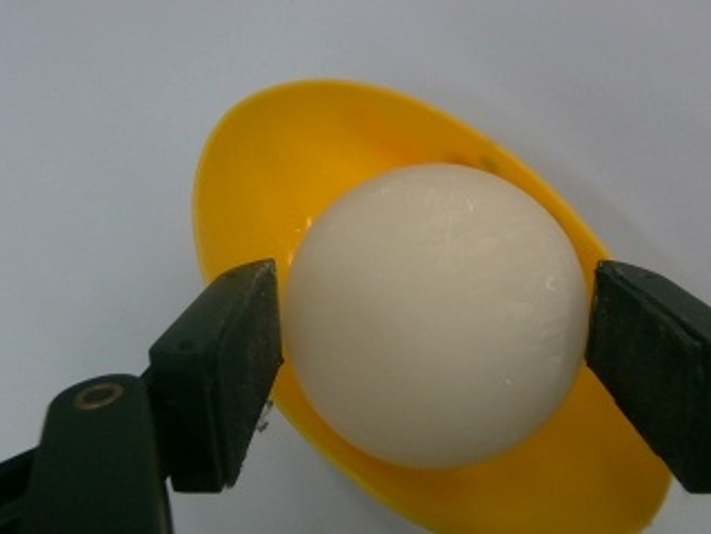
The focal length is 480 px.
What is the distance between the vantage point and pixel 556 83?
0.16 metres

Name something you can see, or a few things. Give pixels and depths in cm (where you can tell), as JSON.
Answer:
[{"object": "shallow yellow bowl", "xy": [261, 167], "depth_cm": 13.2}, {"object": "white ball", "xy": [436, 319]}]

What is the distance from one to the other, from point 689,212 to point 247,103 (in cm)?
13.9

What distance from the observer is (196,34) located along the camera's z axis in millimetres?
199

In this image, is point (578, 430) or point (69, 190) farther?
point (69, 190)

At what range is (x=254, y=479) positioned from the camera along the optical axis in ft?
0.51

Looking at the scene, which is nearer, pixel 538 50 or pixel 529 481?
pixel 529 481

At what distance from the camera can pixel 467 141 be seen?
11.7 centimetres

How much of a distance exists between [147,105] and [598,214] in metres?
0.17

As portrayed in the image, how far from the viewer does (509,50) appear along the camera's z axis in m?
0.17

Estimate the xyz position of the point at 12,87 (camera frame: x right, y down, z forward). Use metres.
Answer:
(-0.141, -0.074, 0.211)

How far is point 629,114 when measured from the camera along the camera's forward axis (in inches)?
6.18

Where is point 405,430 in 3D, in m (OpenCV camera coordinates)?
(0.008, 0.027, 0.080)

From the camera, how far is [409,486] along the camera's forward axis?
0.333 feet

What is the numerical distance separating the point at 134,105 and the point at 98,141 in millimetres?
19

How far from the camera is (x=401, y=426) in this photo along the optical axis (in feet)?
0.26

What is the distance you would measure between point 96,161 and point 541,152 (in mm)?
166

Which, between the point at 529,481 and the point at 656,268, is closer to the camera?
the point at 529,481
